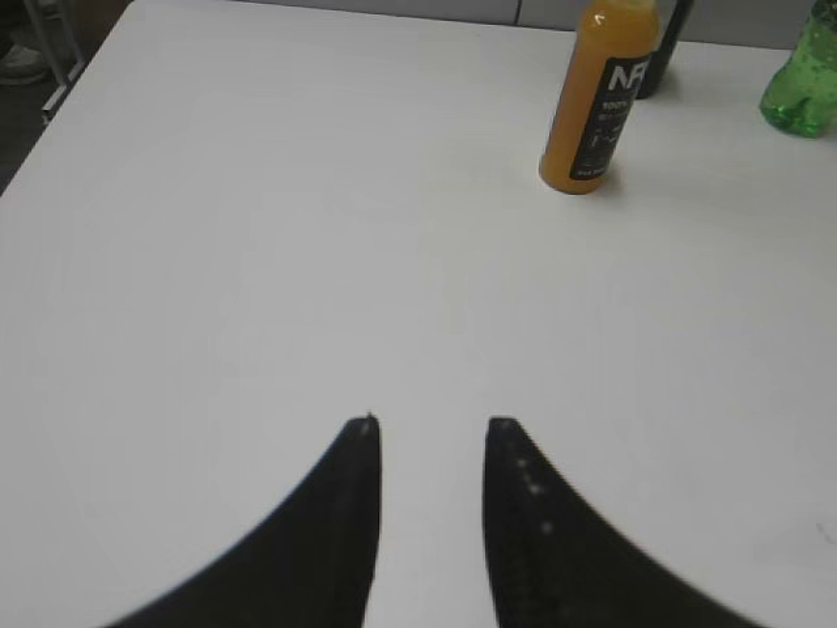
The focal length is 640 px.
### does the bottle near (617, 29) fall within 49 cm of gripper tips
yes

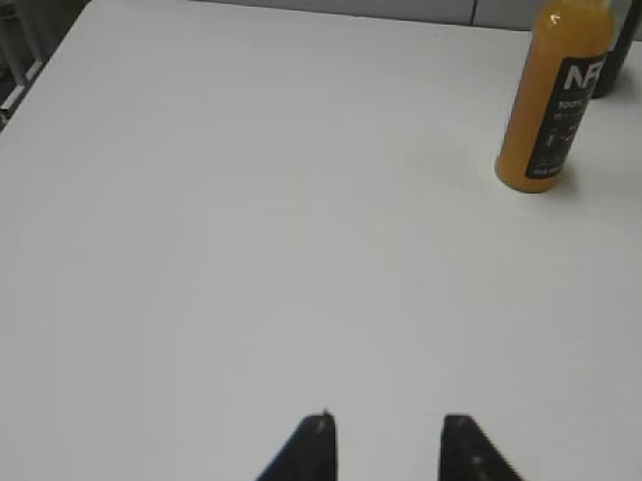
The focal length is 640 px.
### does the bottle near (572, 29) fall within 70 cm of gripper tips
yes

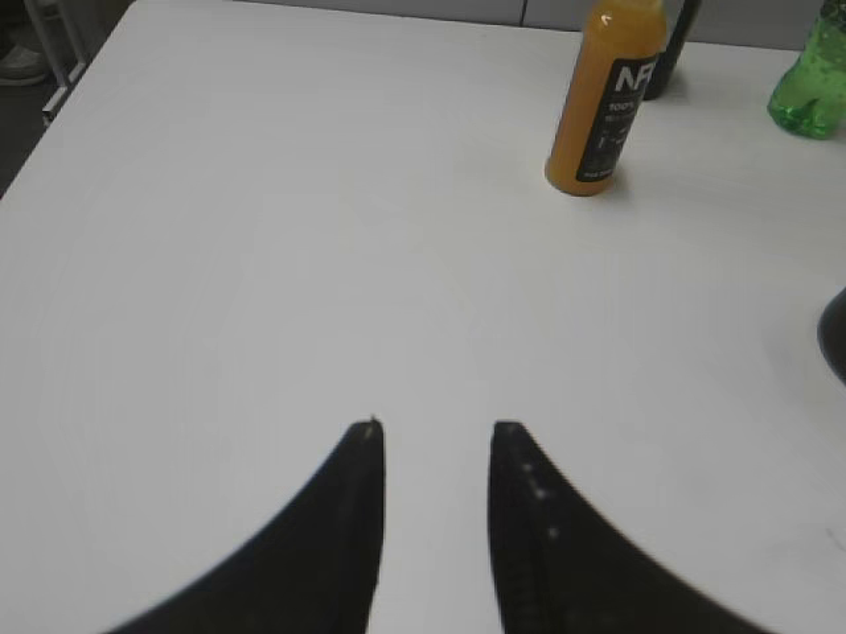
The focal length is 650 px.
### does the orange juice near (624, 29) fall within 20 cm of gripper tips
no

